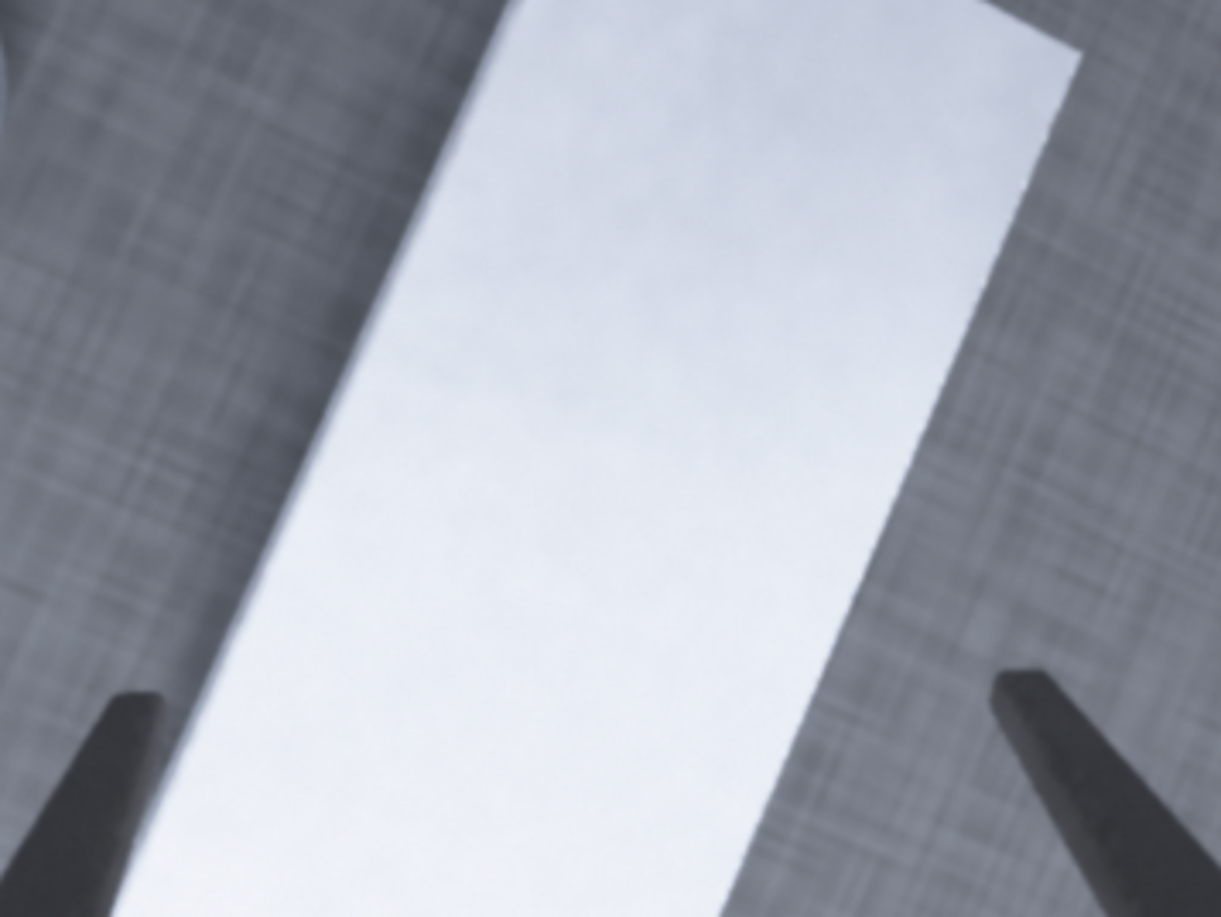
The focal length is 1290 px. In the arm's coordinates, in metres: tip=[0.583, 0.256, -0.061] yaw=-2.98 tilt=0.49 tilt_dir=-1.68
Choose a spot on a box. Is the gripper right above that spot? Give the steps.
Box: pixel (586, 508)
Where the gripper would land: (526, 649)
Error right in the image ≈ 0.009 m
Error up in the image ≈ 0.018 m
Image right, in the arm's axes = (cos(yaw), sin(yaw)) = (cos(-2.98), sin(-2.98)) = (-0.987, -0.161)
Image up, in the arm's axes = (-sin(yaw), cos(yaw)) = (0.161, -0.987)
Move = error right · image right + error up · image up = 0.009 · (-0.987, -0.161) + 0.018 · (0.161, -0.987) = (-0.006, -0.019) m
New position = tip + move = (0.583, 0.256) + (-0.006, -0.019) = (0.577, 0.237) m
Length of the move = √((-0.006)² + (-0.019)²) = 0.01992 m
Lined up (within 0.02 m)? 0.01992 < 0.02, so yes
